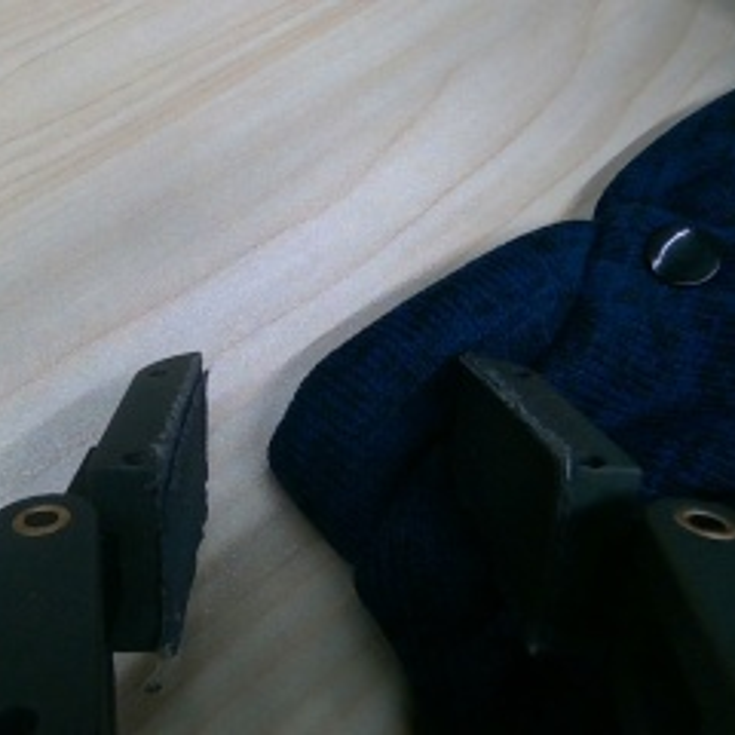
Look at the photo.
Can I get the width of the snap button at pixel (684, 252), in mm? 11 millimetres.
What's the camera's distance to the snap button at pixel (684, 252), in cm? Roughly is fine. 10 centimetres.
